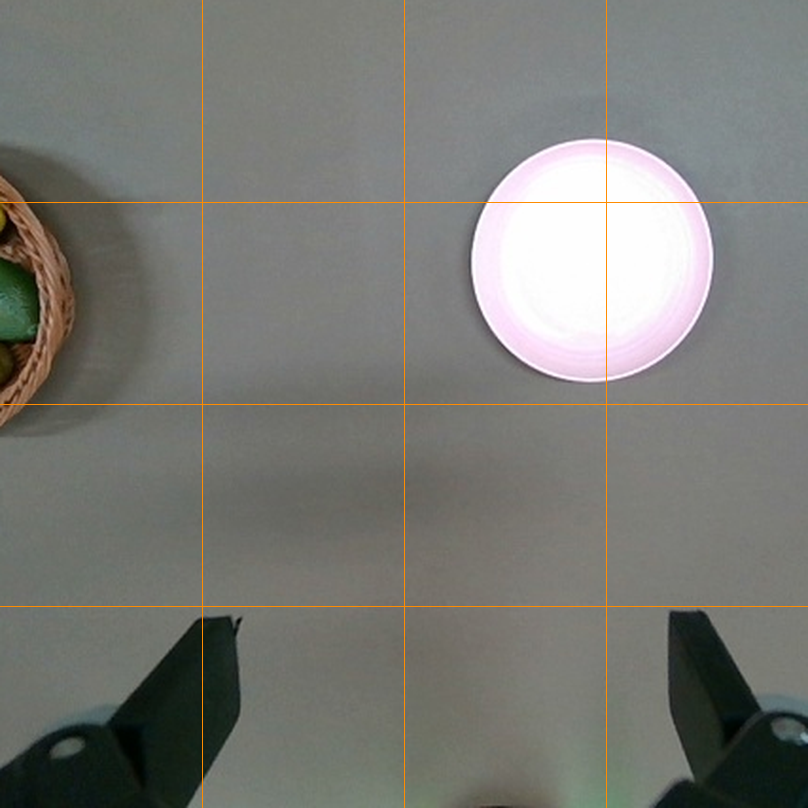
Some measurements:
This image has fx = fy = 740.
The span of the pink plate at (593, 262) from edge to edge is 20.2 cm.
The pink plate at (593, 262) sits 61.6 cm from the camera.
